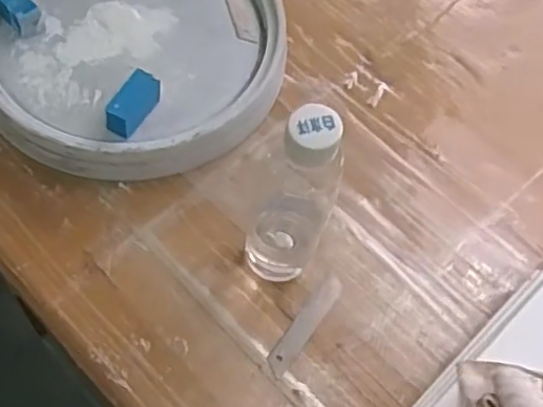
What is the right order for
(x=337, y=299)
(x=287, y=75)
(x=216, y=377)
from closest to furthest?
(x=216, y=377)
(x=337, y=299)
(x=287, y=75)

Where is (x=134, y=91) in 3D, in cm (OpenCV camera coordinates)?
(-12.2, -9.7, 56.0)

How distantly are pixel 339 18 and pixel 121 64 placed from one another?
0.229 meters

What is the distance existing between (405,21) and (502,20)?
0.099 m

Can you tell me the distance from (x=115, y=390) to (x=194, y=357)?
0.069 meters

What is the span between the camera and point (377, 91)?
65.5 centimetres

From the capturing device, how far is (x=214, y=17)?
650mm

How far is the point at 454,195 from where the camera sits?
60.4 cm

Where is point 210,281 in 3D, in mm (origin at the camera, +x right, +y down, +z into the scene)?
(-52, 66, 525)

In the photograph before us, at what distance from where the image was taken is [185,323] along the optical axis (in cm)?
50.0

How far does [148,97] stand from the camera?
22.47 inches

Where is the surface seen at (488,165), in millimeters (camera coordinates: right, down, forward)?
(191, -30, 630)

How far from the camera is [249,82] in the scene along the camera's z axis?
1.997ft

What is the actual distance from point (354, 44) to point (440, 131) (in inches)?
4.85

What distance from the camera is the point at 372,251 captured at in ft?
1.840

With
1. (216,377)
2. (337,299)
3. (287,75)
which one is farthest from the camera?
(287,75)

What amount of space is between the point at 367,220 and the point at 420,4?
0.275m

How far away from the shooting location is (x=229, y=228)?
556 mm

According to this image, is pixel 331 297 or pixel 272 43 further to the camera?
pixel 272 43

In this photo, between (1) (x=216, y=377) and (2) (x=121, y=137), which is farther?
(2) (x=121, y=137)

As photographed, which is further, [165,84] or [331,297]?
[165,84]

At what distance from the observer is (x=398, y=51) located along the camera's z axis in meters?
0.683
